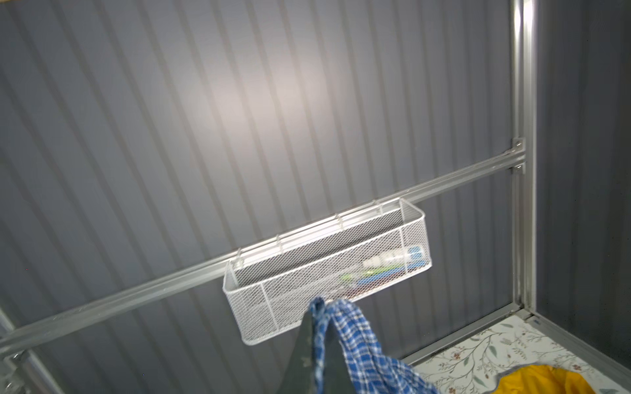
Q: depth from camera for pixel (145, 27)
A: 360 mm
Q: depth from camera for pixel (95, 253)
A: 415 mm
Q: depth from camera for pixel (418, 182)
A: 543 mm
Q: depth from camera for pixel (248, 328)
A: 390 mm
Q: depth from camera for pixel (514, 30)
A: 508 mm
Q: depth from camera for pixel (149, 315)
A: 460 mm
